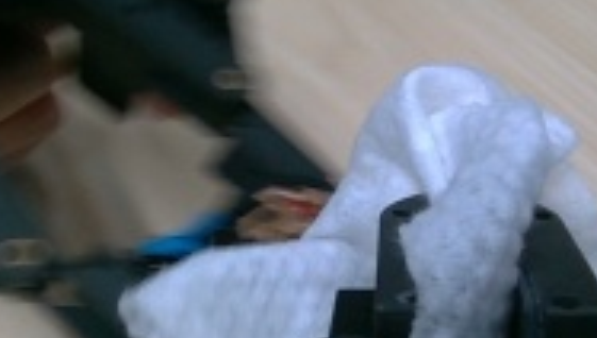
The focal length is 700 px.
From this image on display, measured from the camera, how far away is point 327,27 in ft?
0.910

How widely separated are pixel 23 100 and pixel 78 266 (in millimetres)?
72

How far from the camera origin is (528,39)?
10.26 inches

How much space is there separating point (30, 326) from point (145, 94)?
0.257ft

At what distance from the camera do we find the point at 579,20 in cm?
26.6

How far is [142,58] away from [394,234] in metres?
0.084

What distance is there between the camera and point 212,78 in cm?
14.6

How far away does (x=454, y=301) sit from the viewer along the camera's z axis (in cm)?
7.5

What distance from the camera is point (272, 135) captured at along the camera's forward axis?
144 mm

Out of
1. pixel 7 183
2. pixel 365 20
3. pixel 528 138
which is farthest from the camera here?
pixel 365 20

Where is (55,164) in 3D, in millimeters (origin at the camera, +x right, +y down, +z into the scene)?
(-78, -1, 240)

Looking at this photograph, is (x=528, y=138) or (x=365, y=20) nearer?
(x=528, y=138)

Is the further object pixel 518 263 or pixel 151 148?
pixel 151 148

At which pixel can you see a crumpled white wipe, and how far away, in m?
(461, 176), 0.088 m

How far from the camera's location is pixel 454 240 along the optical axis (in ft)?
0.261

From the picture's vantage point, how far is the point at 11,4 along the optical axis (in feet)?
0.498

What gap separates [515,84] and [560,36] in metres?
0.035

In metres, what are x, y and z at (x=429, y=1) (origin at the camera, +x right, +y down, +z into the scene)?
(0.054, -0.068, 0.283)
